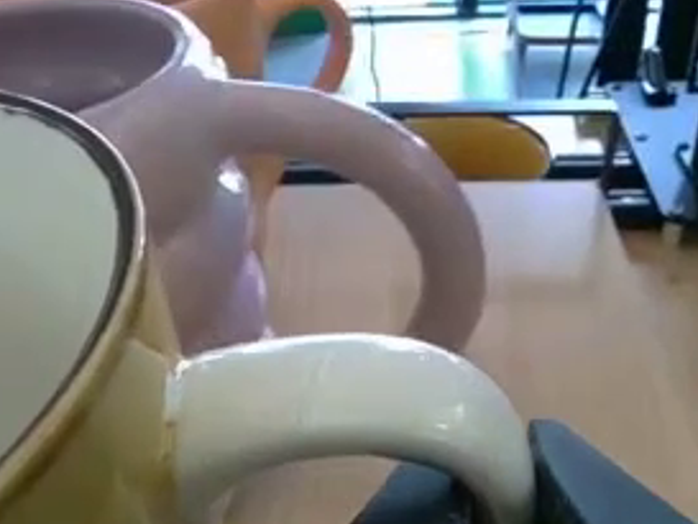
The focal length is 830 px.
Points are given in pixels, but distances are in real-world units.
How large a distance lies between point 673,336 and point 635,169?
6.61 inches

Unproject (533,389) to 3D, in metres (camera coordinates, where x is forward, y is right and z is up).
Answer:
(0.236, 0.054, -0.037)

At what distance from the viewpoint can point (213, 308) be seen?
0.18 meters

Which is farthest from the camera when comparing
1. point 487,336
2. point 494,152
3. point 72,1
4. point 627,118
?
point 627,118

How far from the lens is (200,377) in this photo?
93 mm

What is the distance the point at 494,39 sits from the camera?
2970mm

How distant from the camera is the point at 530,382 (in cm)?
24.0

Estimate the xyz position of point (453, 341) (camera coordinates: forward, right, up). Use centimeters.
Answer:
(18.8, 2.4, -1.8)

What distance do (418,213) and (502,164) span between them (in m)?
0.32

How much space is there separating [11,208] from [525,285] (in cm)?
19.6

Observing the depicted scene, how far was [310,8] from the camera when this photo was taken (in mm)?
274

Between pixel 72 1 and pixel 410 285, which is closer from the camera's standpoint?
pixel 72 1

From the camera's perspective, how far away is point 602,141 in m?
0.64

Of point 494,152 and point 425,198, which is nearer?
point 425,198

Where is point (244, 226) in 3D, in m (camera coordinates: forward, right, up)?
(0.188, -0.023, 0.008)

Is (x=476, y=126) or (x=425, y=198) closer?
(x=425, y=198)

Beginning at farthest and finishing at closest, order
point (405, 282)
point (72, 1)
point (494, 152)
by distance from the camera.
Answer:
1. point (494, 152)
2. point (405, 282)
3. point (72, 1)

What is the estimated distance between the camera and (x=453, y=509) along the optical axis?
0.08 meters

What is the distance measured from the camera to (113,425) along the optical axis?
88 mm

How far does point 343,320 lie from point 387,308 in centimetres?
1.5

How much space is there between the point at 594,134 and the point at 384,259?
421 millimetres

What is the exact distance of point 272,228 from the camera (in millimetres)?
318
